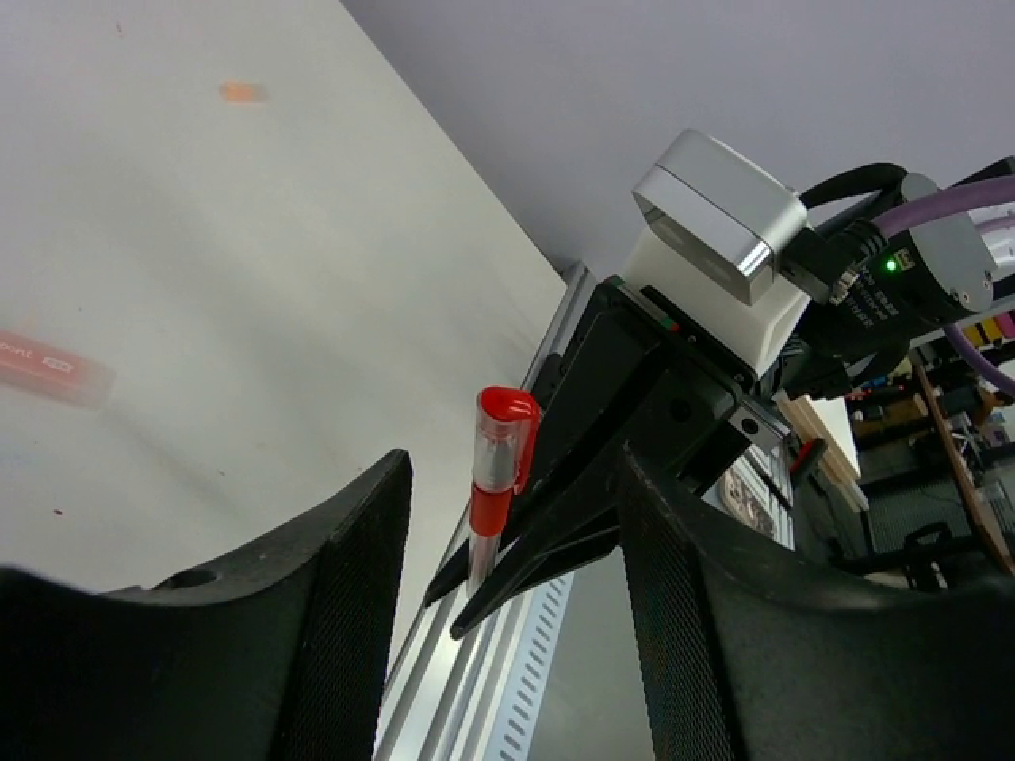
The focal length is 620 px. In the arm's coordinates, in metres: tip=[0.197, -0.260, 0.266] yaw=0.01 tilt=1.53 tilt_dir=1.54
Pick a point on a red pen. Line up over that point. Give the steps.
Red pen: at (509, 413)
Spot straight below the gripper: (502, 464)
Offset right in the picture ≈ -0.006 m
Offset up in the picture ≈ 0.008 m
Picture right, in the arm's axes = (cos(yaw), sin(yaw)) = (cos(0.01), sin(0.01)) = (1.000, 0.010)
Picture up, in the arm's axes = (-sin(yaw), cos(yaw)) = (-0.010, 1.000)
Move = offset right × picture right + offset up × picture up = -0.006 × (1.000, 0.010) + 0.008 × (-0.010, 1.000) = (-0.006, 0.008) m
Goal = tip + move = (0.197, -0.260) + (-0.006, 0.008) = (0.191, -0.252) m
Distance to move = √((-0.006)² + 0.008²) = 0.010 m
Lined up to begin with (within 0.02 m)? 0.010 < 0.02, so yes
